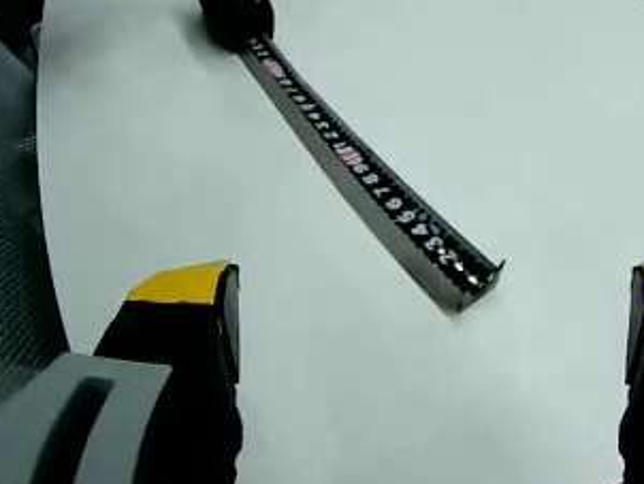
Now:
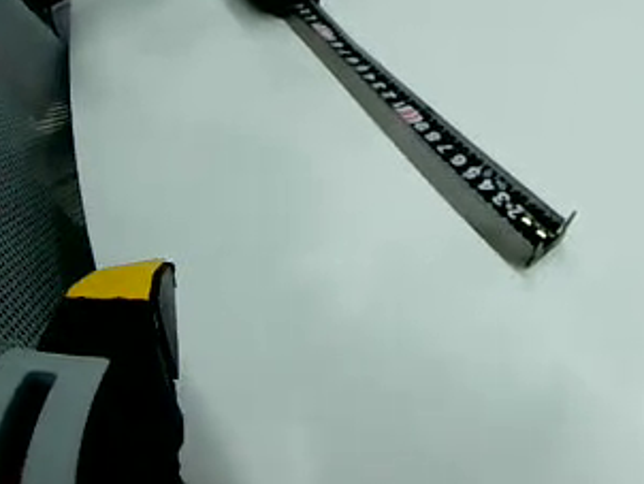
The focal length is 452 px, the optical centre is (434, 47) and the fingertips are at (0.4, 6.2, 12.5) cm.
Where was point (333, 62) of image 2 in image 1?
[281, 100]
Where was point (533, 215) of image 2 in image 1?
[465, 261]
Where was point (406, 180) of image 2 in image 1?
[344, 220]
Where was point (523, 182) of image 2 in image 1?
[455, 228]
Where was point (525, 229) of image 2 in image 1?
[456, 275]
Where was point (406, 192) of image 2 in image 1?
[343, 232]
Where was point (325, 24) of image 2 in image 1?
[275, 60]
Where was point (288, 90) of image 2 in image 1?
[239, 126]
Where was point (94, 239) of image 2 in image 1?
[53, 272]
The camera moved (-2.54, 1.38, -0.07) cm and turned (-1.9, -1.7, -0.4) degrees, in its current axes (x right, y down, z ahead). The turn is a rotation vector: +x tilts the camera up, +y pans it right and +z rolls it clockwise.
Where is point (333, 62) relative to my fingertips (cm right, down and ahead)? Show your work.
Same point in image 1: (281, 100)
Lens distortion: too large to triangulate
Estimated depth ≈ 27.6 cm
Right of the camera = (x - centre x) · depth / focal length = (333 - 434) · 27.6 / 452 = -6.2 cm
Down from the camera = (y - centre y) · depth / focal length = (62 - 47) · 27.6 / 452 = 0.9 cm
Offset = (right, down, depth) - fingertips = (-6.2, 0.9, 27.6) - (0.4, 6.2, 12.5) = (-6.6, -5.3, 15.1) cm
Would closing now pinch that exact spot? no
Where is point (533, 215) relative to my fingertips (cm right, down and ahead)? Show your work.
Same point in image 1: (465, 261)
Lens distortion: too large to triangulate
Estimated depth ≈ 18.6 cm
Right of the camera ≈ 4.4 cm
Down from the camera ≈ 7.4 cm
Offset = (right, down, depth) - fingertips = (4.4, 7.4, 18.6) - (0.4, 6.2, 12.5) = (4.0, 1.2, 6.1) cm
Would closing now pinch that exact spot? no
